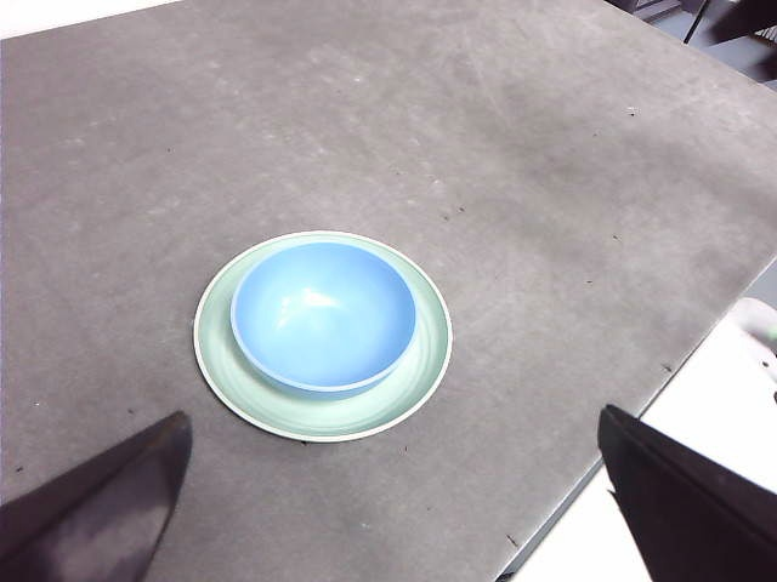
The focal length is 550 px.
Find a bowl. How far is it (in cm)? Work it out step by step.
Pixel: (322, 309)
Edges: (231, 320), (414, 320)
Span in pixels = 414 − 231 = 183 px
Actual span ≈ 14.3 cm
Distance from the camera = focal length × actual span ÷ span in pixels = 550 × 14.3 ÷ 183 = 43.0 cm
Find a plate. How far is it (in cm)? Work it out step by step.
Pixel: (287, 415)
Edges: (194, 337), (452, 337)
Span in pixels = 452 − 194 = 258 px
Actual span ≈ 20.5 cm
Distance from the camera = focal length × actual span ÷ span in pixels = 550 × 20.5 ÷ 258 = 43.7 cm
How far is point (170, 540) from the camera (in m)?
0.345
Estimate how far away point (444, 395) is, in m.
0.439
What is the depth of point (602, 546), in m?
0.387
